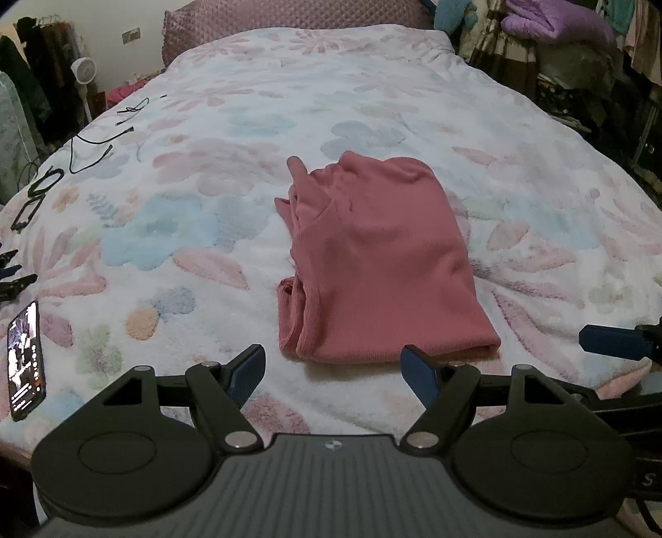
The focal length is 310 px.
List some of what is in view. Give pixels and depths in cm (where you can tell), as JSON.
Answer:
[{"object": "floral blanket", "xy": [186, 215], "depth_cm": 37.9}, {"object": "folded pink garment", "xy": [381, 265], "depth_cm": 26.6}, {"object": "phone", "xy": [26, 361]}]

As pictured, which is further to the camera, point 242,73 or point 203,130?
point 242,73

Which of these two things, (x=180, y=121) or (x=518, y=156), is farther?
(x=180, y=121)

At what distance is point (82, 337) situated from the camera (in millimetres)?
238

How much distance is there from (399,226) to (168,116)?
31.52 inches

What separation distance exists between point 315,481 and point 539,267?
1.240ft

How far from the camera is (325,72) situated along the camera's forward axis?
992 mm

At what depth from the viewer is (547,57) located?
3.840ft

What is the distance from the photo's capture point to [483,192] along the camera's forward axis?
1.428 feet

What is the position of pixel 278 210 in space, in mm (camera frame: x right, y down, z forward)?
(-67, -80, 376)

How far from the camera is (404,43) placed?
1.324 m

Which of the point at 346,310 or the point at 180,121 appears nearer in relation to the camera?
the point at 346,310

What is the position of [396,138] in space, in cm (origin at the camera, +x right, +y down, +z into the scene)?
(12.7, -27.2, 56.4)

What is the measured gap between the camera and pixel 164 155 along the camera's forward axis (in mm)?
515

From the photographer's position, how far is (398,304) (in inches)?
9.81

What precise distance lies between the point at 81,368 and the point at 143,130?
695 millimetres

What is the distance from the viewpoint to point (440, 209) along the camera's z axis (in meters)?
0.302

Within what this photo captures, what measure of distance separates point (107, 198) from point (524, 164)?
2.632 feet
